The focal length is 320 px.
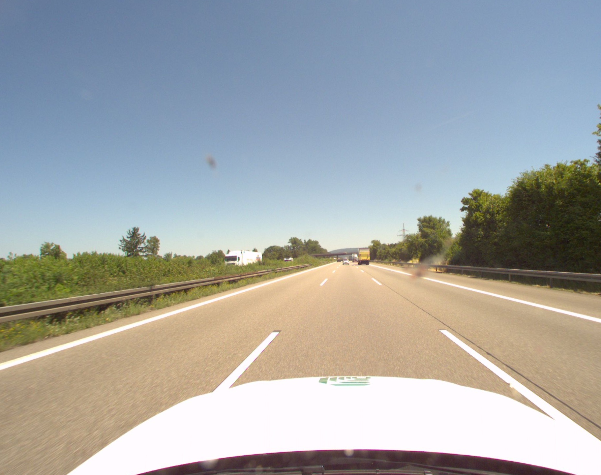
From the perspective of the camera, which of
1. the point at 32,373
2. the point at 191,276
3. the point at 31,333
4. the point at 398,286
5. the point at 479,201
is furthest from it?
the point at 479,201

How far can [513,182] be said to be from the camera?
21681 mm

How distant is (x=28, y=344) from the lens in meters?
6.77

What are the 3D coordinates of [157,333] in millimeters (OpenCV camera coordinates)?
(-2976, 2032, 7118)

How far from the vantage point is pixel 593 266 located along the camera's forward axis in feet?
46.9

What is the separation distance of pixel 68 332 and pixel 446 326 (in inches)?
323

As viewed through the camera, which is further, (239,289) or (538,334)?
(239,289)

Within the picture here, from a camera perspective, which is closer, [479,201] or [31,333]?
[31,333]

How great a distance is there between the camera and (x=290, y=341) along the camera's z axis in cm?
604

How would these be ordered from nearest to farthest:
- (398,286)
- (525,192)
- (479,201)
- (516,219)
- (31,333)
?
1. (31,333)
2. (398,286)
3. (525,192)
4. (516,219)
5. (479,201)

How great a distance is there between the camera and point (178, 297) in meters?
12.3

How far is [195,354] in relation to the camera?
5419mm

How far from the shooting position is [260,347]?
18.2ft

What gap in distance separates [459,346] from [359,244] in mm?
69107

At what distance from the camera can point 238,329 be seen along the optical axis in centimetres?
719

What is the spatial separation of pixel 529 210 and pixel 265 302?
62.5ft

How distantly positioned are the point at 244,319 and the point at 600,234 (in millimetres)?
17178

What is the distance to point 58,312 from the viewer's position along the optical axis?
7.98 meters

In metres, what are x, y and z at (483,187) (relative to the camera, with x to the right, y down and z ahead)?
(16.88, -4.59, 27.77)

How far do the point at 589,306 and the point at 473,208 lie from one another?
23101 mm

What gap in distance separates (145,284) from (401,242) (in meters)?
71.6

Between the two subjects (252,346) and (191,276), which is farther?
(191,276)

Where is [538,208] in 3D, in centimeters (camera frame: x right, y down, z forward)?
(1542, -189, 1900)
